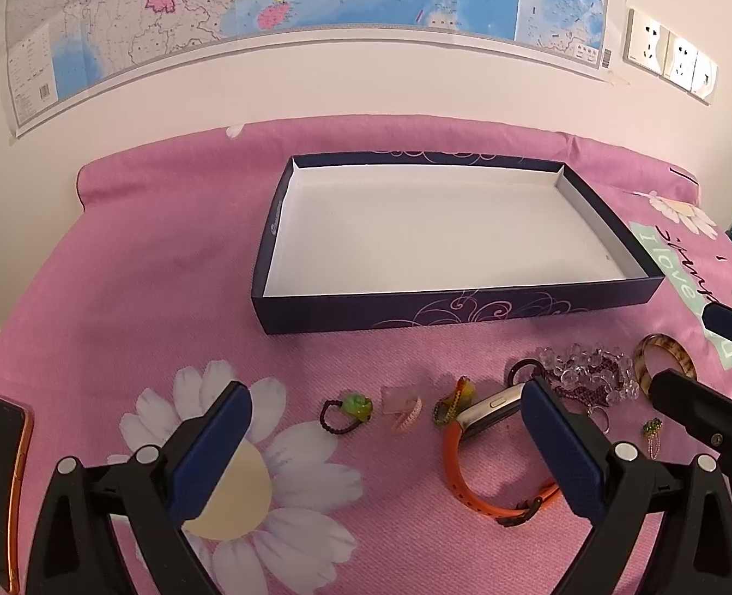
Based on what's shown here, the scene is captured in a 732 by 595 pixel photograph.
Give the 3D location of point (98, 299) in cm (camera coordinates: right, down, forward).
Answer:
(-22.3, 0.3, 21.3)

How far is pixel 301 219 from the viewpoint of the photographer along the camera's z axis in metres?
0.27

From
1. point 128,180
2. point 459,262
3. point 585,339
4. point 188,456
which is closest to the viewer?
point 188,456

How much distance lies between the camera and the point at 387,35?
285 mm

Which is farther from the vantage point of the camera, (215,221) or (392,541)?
(215,221)

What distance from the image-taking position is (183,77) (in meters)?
0.30

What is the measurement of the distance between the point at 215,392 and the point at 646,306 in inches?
12.48

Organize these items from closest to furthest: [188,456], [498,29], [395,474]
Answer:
[188,456] < [395,474] < [498,29]

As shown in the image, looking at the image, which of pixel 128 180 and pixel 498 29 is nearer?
pixel 498 29

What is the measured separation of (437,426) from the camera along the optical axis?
156 mm

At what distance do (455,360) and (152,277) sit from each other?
23.3 cm

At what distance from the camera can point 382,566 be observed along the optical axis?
0.11 metres

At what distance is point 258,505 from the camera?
0.415ft

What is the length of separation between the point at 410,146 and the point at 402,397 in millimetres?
301

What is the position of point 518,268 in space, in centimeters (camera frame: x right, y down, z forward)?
(11.4, -2.1, 23.2)

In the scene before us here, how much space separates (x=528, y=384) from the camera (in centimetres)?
10.1

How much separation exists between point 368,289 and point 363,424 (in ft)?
0.30

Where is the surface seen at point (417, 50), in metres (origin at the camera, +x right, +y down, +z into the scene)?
(0.053, -0.277, 0.299)

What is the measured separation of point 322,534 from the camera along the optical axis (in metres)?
0.12

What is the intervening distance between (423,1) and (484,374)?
1.220 ft

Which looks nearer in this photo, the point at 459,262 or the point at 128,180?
the point at 459,262

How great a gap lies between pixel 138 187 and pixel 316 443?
406 mm

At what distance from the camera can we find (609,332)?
0.619ft
